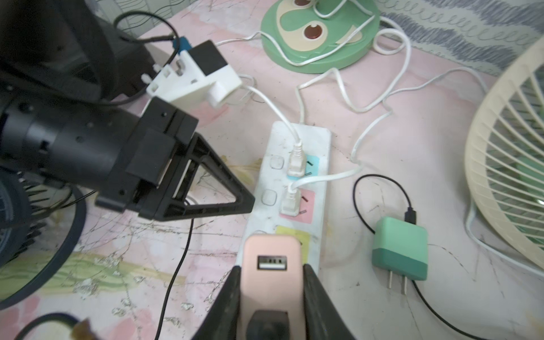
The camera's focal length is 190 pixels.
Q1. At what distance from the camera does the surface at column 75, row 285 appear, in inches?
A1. 8.0 inches.

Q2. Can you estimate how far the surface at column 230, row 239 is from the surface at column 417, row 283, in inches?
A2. 7.9 inches.

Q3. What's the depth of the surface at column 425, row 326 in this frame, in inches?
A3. 7.0 inches.

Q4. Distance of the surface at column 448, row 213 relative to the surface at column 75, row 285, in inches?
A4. 16.6 inches.

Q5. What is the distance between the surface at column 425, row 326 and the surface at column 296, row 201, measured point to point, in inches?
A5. 6.3 inches.

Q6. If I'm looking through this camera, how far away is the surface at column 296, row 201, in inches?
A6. 7.8 inches.

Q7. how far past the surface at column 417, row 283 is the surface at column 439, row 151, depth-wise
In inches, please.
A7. 2.5 inches.

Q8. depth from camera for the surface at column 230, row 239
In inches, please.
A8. 8.7 inches.

